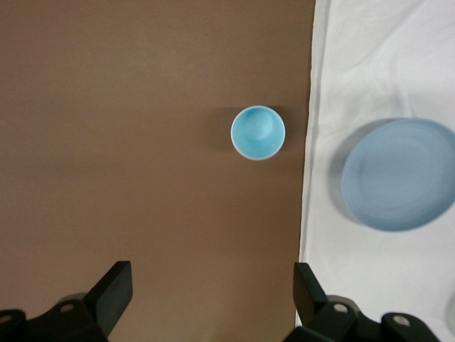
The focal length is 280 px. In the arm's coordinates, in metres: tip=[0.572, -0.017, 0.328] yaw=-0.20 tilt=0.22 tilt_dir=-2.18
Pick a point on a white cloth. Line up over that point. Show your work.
White cloth: pixel (384, 53)
Going straight down, the gripper lands at: (240, 155)
Offset right in the picture ≈ 0.219 m
Offset up in the picture ≈ 0.160 m
Picture right, in the arm's axes = (cos(yaw), sin(yaw)) = (cos(-0.20), sin(-0.20)) = (0.980, -0.199)
Picture up, in the arm's axes = (-sin(yaw), cos(yaw)) = (0.199, 0.980)
Move = offset right · picture right + offset up · picture up = 0.219 · (0.980, -0.199) + 0.160 · (0.199, 0.980) = (0.246, 0.113) m
New position = tip + move = (0.572, -0.017) + (0.246, 0.113) = (0.818, 0.096) m
Distance to move = √(0.246² + 0.113²) = 0.271 m
Lined up to begin with (within 0.02 m)? 0.271 ≥ 0.02, so no
